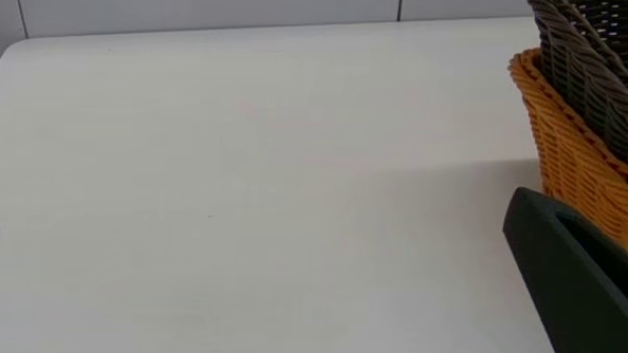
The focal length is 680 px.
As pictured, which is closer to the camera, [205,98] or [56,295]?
[56,295]

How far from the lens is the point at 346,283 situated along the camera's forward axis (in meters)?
0.420

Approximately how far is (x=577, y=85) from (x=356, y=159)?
0.168 meters

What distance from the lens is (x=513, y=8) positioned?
2.451 ft

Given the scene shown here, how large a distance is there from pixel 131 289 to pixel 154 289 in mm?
14

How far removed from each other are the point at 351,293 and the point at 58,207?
0.701ft

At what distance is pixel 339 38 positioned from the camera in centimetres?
70.3

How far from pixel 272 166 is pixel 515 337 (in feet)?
0.700

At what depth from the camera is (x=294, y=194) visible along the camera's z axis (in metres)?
0.490

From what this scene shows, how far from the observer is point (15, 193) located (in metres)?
0.471

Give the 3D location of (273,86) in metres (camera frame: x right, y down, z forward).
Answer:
(-0.039, -0.079, 0.617)

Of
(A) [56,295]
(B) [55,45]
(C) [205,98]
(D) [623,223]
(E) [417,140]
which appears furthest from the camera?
(B) [55,45]

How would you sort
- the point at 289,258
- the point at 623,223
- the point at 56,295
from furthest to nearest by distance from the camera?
the point at 289,258 → the point at 56,295 → the point at 623,223

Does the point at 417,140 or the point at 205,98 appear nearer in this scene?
the point at 417,140

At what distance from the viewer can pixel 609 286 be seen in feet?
0.331

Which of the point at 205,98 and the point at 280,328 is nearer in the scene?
the point at 280,328

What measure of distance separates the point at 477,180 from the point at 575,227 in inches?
15.98

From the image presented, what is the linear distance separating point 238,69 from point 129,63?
0.104 meters

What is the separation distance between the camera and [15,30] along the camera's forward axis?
68.2 cm

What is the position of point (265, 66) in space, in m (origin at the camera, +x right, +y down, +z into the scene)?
(-0.047, -0.102, 0.647)

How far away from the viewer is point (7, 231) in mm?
438

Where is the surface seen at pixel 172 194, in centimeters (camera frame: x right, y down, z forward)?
(-10.2, 1.3, 48.2)

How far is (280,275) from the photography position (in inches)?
16.59
